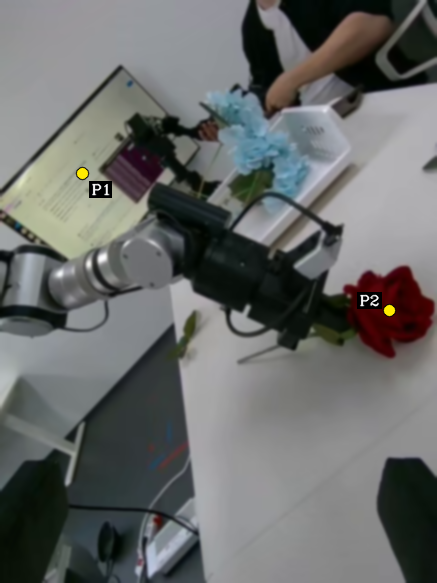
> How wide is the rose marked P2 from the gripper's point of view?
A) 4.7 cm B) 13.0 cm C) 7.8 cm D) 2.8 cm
C
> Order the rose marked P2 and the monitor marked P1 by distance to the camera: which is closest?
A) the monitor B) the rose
B
